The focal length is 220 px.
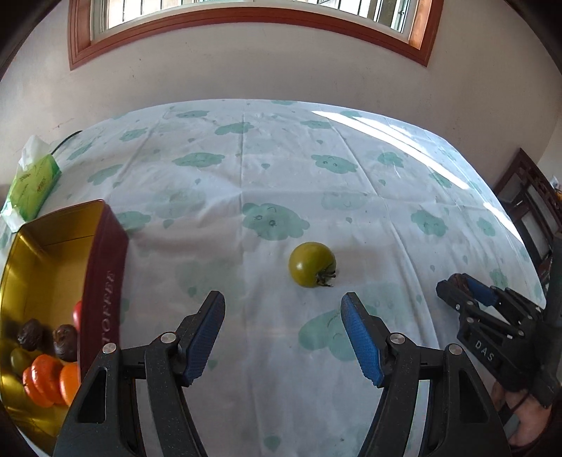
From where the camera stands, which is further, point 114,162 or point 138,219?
point 114,162

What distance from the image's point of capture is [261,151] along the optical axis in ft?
0.926

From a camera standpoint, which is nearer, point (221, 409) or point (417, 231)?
point (221, 409)

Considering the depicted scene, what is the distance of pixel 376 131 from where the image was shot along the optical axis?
15.28 inches

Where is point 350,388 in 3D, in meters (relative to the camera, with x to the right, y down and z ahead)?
(0.050, 0.111, 0.126)

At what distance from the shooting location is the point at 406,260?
20.0 centimetres

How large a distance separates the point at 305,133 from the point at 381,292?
0.275m

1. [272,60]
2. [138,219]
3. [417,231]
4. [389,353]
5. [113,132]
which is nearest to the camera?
[389,353]

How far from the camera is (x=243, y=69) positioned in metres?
0.597

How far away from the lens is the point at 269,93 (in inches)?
27.12

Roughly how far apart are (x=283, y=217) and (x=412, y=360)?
175 millimetres

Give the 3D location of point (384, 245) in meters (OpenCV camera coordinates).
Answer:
(0.107, 0.008, 0.208)

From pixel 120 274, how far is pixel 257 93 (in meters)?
0.788

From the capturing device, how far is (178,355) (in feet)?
0.215

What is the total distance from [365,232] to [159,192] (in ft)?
0.762

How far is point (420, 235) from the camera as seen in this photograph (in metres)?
0.225

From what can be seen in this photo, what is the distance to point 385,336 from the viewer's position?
0.074 meters
